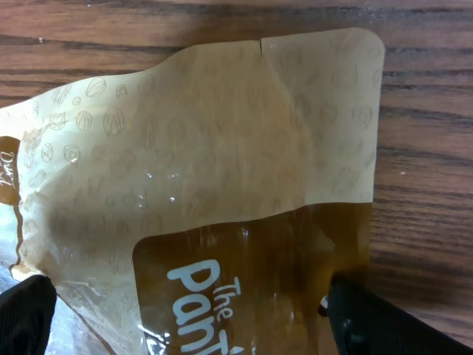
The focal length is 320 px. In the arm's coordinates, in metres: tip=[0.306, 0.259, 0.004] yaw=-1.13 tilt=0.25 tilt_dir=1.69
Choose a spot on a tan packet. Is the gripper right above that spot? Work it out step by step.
Tan packet: at (197, 159)
Spot straight below the gripper: (194, 287)
Offset right in the picture ≈ -0.001 m
Offset up in the picture ≈ 0.039 m
Picture right, in the arm's axes = (cos(yaw), sin(yaw)) = (cos(-1.13), sin(-1.13)) = (0.427, -0.904)
Picture up, in the arm's axes = (-sin(yaw), cos(yaw)) = (0.904, 0.427)
Move = offset right × picture right + offset up × picture up = -0.001 × (0.427, -0.904) + 0.039 × (0.904, 0.427) = (0.035, 0.018) m
Target = tip + move = (0.306, 0.259) + (0.035, 0.018) = (0.341, 0.277) m
Length of the move = √(0.035² + 0.018²) = 0.039 m
Lined up (within 0.02 m)? 0.039 ≥ 0.02, so no
